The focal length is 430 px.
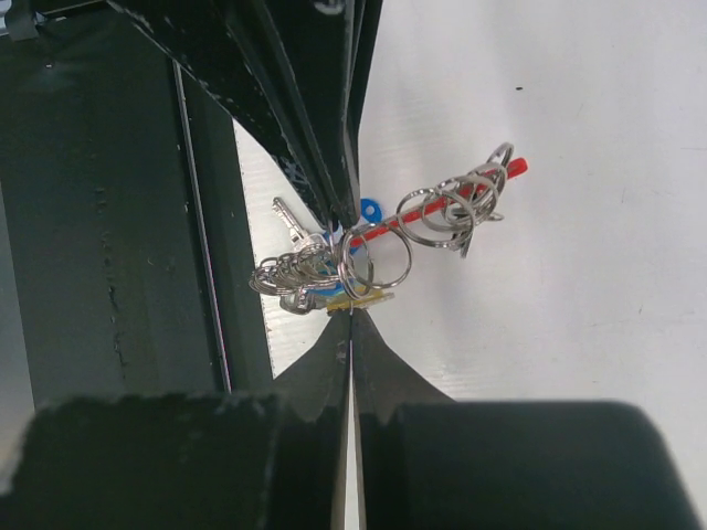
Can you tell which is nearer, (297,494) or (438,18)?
(297,494)

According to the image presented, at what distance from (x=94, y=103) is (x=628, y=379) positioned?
0.376 metres

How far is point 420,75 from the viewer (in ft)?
0.860

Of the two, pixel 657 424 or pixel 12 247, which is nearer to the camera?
pixel 657 424

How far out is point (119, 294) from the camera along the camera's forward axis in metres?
0.279

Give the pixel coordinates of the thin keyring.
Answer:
(376,260)

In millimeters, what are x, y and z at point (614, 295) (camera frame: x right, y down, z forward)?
(153, 14, 251)

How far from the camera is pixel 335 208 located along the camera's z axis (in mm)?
136

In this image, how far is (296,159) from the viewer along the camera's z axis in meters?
0.116

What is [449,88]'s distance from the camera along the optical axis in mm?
260

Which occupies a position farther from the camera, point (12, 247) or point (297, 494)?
point (12, 247)

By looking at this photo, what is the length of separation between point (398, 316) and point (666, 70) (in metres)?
0.212

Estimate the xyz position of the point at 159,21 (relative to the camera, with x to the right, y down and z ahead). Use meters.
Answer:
(-0.038, -0.049, 0.083)

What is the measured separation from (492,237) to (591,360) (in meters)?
0.093

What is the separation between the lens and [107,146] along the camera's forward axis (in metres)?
0.280

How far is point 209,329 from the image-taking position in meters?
0.276

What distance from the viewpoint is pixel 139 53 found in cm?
27.9

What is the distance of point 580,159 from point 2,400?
403 mm
